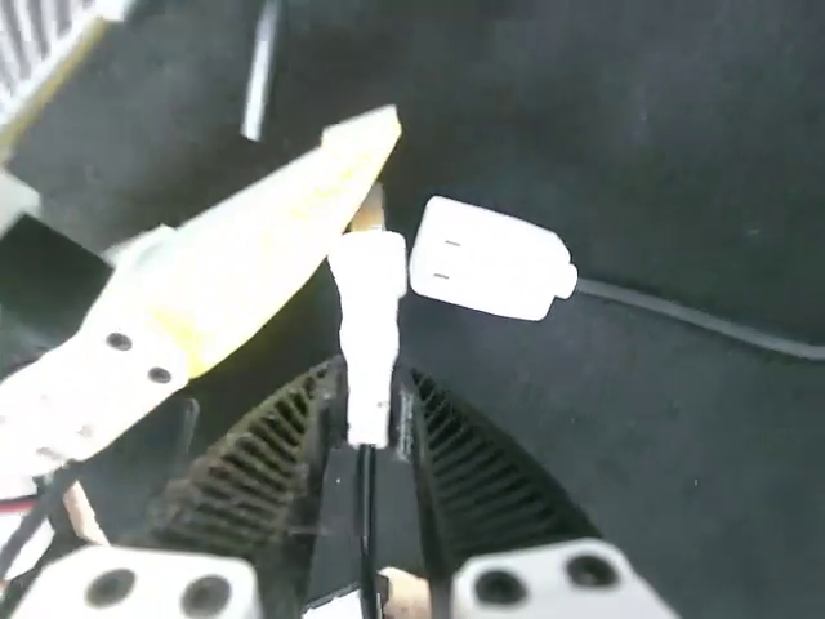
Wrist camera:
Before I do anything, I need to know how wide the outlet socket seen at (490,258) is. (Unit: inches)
It's about 1.3 inches across.
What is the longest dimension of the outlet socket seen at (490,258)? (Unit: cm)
It measures roughly 5.6 centimetres.
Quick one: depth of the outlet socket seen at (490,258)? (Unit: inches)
About 7.5 inches from the camera.
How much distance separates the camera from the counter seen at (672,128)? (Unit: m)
The depth is 0.188 metres.
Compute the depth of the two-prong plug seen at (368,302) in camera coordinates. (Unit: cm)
That's 12.6 centimetres.
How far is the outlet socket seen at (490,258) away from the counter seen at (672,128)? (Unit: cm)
About 7.1 centimetres apart.
